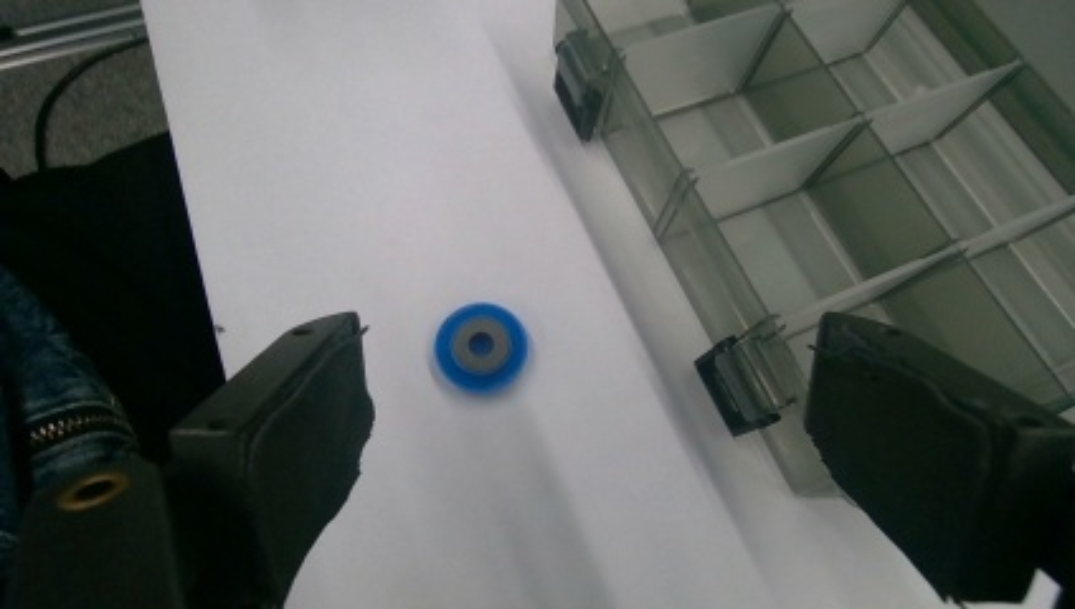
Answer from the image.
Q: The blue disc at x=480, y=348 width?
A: 2.8 cm.
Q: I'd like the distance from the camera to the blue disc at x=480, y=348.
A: 17.3 cm.
